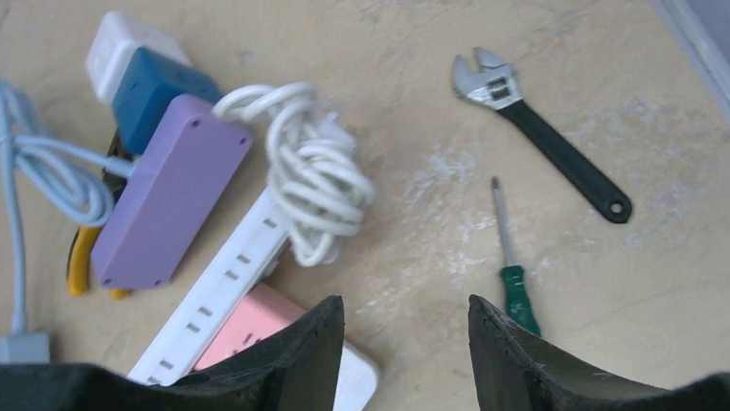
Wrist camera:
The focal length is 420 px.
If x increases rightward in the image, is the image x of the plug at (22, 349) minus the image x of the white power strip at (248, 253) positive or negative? Negative.
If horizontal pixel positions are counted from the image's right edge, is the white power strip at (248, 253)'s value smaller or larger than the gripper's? Larger.
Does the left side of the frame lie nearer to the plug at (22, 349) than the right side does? Yes.
